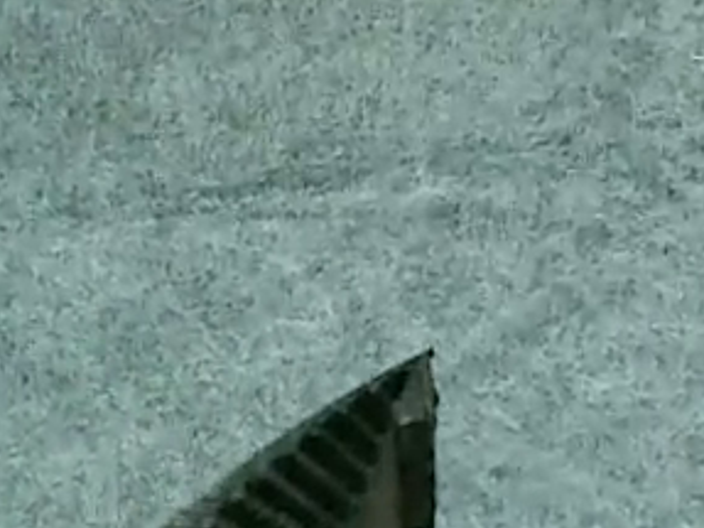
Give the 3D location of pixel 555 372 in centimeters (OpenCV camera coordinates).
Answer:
(3.8, 2.0, 20.6)

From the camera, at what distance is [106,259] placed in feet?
0.814

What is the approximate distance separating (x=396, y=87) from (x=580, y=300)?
0.060m

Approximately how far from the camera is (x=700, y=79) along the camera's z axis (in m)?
0.205

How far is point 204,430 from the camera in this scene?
0.231m

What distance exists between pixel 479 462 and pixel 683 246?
0.183 feet

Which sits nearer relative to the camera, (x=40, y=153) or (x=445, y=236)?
(x=445, y=236)

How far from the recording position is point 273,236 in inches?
9.21

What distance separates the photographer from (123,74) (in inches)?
10.08

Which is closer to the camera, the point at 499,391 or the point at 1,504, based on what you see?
the point at 499,391

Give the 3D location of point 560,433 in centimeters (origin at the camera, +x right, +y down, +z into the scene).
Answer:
(3.8, 3.1, 20.3)

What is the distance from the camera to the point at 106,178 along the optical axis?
0.828 feet

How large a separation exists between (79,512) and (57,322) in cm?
4.0

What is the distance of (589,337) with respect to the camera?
0.670 ft

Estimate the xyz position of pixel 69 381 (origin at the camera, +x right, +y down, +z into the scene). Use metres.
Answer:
(-0.059, 0.025, 0.246)

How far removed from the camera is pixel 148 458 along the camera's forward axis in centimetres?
23.5

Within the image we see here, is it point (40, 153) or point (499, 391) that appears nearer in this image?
point (499, 391)

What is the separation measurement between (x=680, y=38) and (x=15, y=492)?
0.543 ft

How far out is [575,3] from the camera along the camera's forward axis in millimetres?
218

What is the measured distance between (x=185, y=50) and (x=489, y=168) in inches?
3.04
